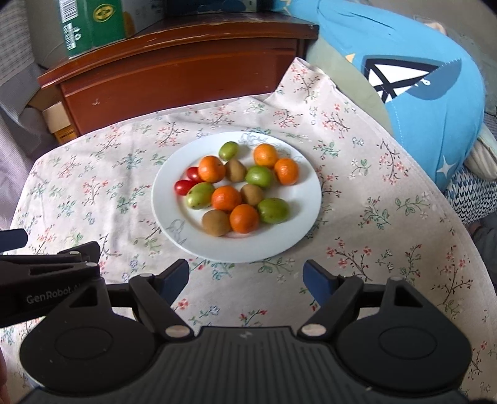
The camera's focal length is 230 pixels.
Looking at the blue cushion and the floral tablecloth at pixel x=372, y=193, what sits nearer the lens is the blue cushion.
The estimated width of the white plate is 20.3 cm.
